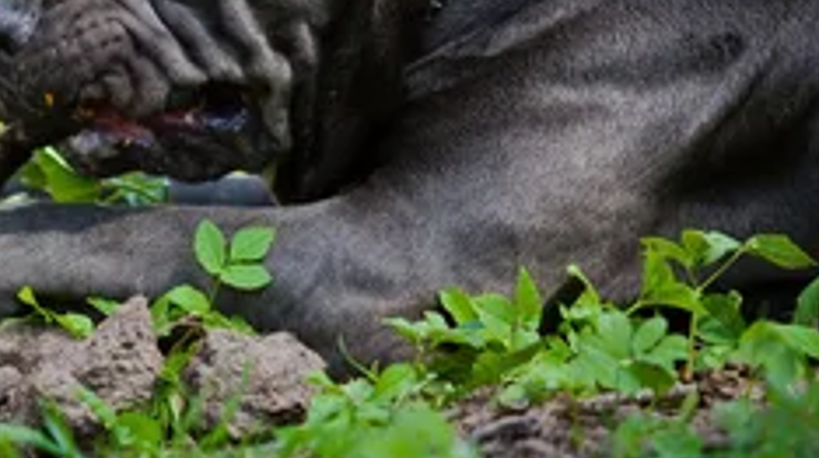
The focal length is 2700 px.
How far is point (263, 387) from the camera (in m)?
3.973
